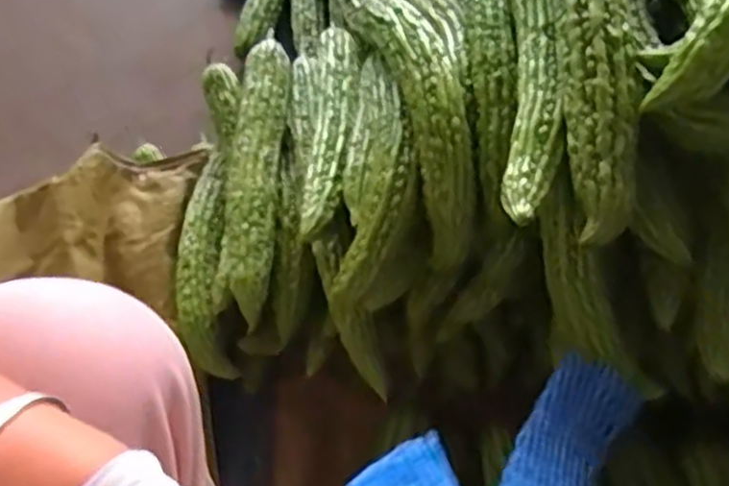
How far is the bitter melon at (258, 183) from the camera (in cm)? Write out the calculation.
Opposite edges: (276, 41), (248, 330)
Actual size ≈ 28.2 cm
Size in the image = sqrt((276 - 248)^2 + (330 - 41)^2) = 290 px
Focal length ≈ 760 px
Depth = focal length * actual size / size in the image = 760 * 28.2 / 290 = 73.9 cm
